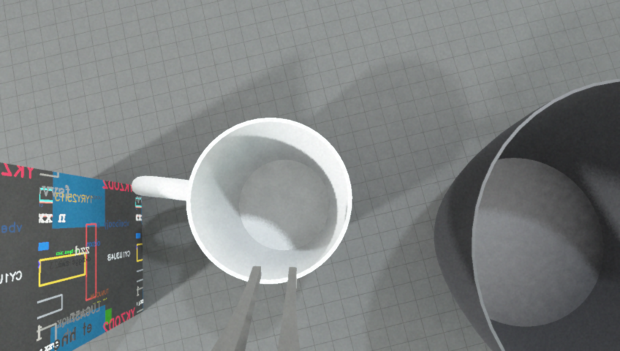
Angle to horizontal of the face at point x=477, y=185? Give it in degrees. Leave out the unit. 87
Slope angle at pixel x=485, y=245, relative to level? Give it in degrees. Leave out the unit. 0
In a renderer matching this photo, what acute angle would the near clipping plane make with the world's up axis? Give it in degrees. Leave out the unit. 83
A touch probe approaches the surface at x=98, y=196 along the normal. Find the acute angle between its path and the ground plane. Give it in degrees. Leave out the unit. 0
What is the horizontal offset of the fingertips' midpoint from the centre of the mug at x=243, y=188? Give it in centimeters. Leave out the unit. 3
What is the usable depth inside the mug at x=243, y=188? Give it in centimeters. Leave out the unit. 7
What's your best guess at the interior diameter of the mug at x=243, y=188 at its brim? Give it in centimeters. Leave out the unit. 7
